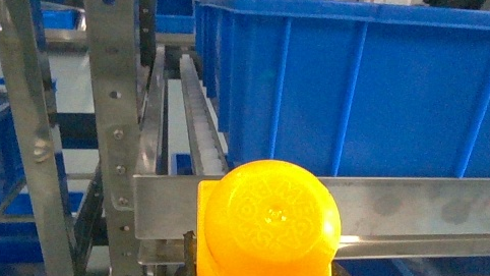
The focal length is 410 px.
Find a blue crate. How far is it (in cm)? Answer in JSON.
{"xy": [373, 115], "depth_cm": 38.7}
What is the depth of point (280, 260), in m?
0.075
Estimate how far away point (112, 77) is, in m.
0.442
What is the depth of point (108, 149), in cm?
49.3
